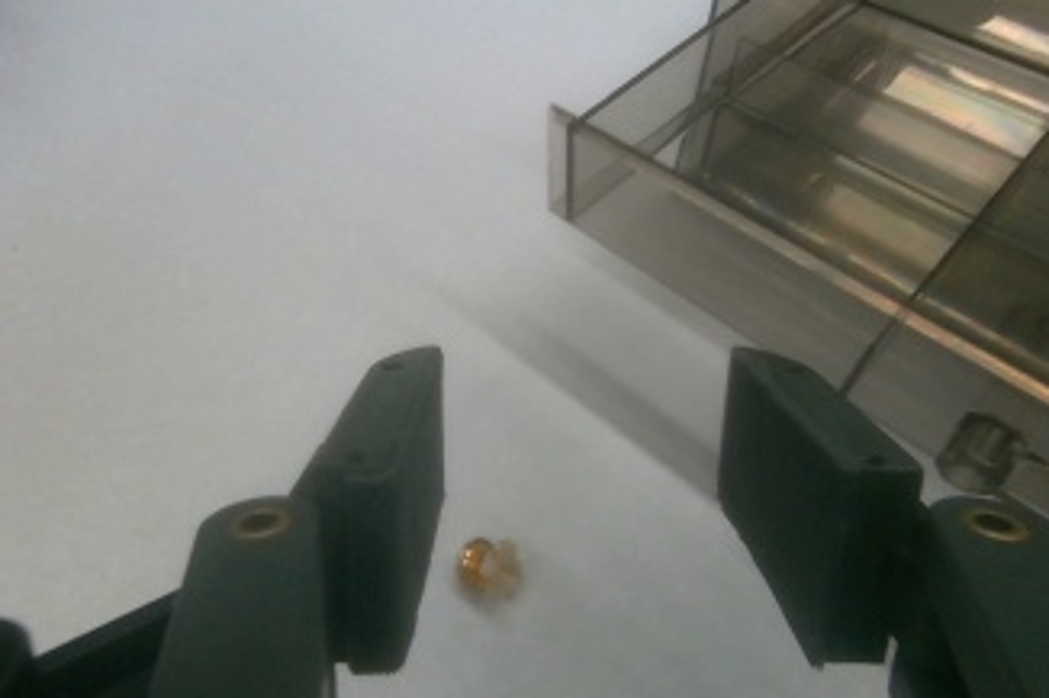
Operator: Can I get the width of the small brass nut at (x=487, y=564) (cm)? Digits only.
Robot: 1.4
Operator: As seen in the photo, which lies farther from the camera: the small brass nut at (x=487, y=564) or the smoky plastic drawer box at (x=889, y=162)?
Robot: smoky plastic drawer box
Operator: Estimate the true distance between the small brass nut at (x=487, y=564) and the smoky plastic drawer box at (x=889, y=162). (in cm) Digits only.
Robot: 13.7
